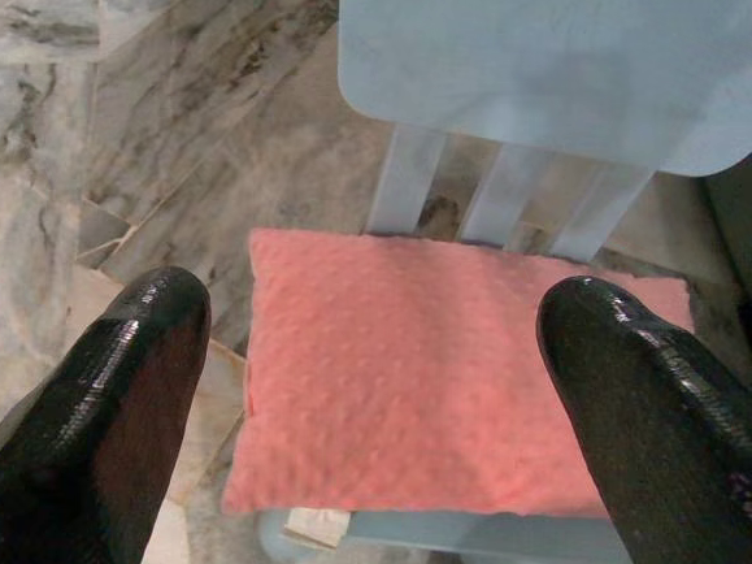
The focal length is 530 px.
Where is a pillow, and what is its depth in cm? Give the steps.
Position in the image: (427, 394)
Opposite edges: (453, 509), (470, 245)
Span in the image = √((470 − 453)² + (509 − 245)²) = 265 px
Real span ≈ 21.9 cm
Distance = focal length × real span / span in the image = 530 × 21.9 / 265 = 43.8 cm
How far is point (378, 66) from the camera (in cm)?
37.5
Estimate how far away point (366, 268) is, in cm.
45.0
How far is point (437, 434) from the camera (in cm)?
39.2
